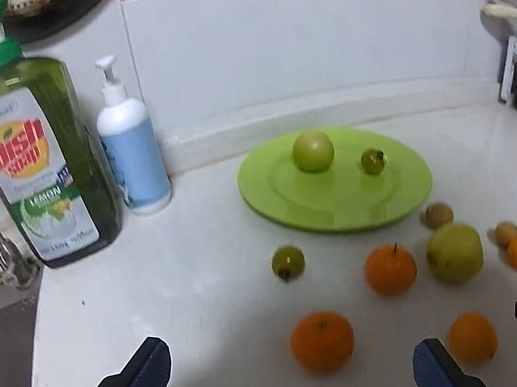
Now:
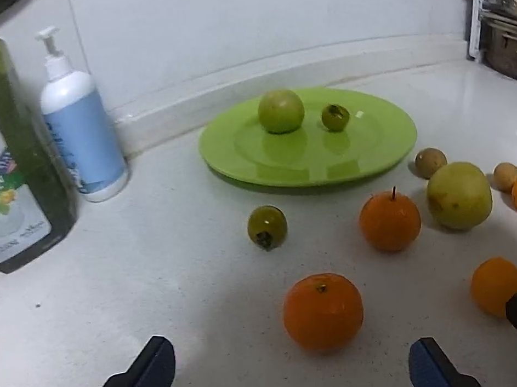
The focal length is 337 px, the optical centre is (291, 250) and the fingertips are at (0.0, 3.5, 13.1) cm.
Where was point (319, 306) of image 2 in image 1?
[319, 337]
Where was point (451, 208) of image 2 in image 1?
[443, 265]
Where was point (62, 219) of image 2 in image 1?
[109, 228]
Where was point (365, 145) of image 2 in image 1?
[383, 193]
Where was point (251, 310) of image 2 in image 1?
[266, 332]
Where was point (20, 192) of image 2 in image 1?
[74, 203]
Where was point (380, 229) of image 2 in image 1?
[380, 277]
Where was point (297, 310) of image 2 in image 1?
[302, 339]
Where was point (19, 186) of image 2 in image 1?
[74, 197]
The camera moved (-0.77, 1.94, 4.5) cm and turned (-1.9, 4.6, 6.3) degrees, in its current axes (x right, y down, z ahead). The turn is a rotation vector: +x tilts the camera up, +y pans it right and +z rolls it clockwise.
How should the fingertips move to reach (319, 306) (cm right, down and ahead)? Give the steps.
Same point in image 1: (319, 337)
Lens distortion: small
Without the rotation = (319, 337) rotated by (1.9, -4.6, -6.3) degrees = (300, 323)
Disparity in x = 300 − 319 = -19 px
Pixels from centre = 300 − 291 = 9 px
Depth = (focal length × move right − pixels from centre × move ahead) / disparity = (337 × (-0.77) − 9 × 4.5) / (-19) = (-259.49 − 40.5) / (-19) = -299.99 / (-19) = 15.8 cm
Right of the camera = (x − centre x) × depth / focal length = (319 − 291) × 15.8 / 337 = 1.3 cm
Down from the camera = (y − centre y) × depth / focal length = (306 − 250) × 15.8 / 337 = 2.6 cm
Offset = (right, down, depth) − fingertips = (1.3, 2.6, 15.8) − (0.0, 3.5, 13.1) = (1.3, -0.9, 2.7) cm
Between the fingers? no
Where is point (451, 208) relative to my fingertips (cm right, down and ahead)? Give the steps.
Same point in image 1: (443, 265)
Lens distortion: large, but it mostly cancels out here
Without the rotation = (443, 265) rotated by (1.9, -4.6, -6.3) degrees = (412, 239)
Disparity in x = 412 − 451 = -39 px
Pixels from centre = 412 − 291 = 121 px
Depth = (focal length × move right − pixels from centre × move ahead) / disparity = (337 × (-0.77) − 121 × 4.5) / (-39) = (-259.49 − 544.5) / (-39) = -803.99 / (-39) = 20.6 cm
Right of the camera ≈ 10.7 cm
Down from the camera ≈ -2.8 cm
Offset = (right, down, depth) − fingertips = (10.7, -2.8, 20.6) − (0.0, 3.5, 13.1) = (10.7, -6.3, 7.5) cm
Between the fingers? no
